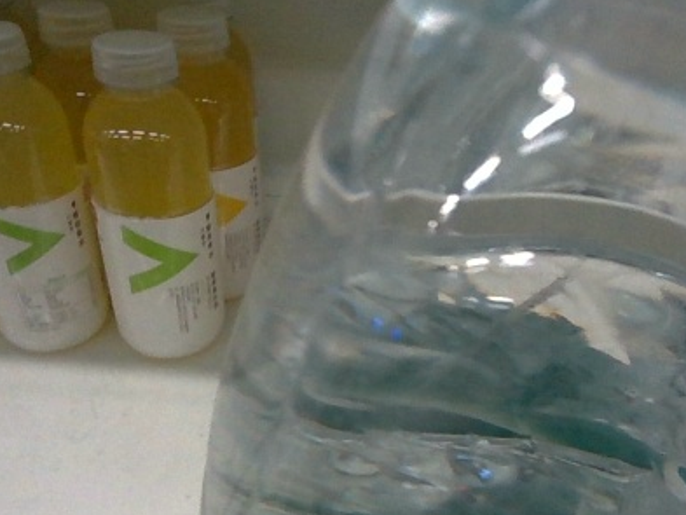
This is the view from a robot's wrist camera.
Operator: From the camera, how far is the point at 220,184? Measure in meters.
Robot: 0.404
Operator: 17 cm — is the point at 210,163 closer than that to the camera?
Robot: Nope.
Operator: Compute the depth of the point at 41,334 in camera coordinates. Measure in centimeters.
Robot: 42.0
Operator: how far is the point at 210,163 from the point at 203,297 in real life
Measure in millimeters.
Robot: 76
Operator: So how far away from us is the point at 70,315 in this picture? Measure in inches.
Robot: 16.5
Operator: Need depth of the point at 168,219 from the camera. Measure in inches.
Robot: 14.9
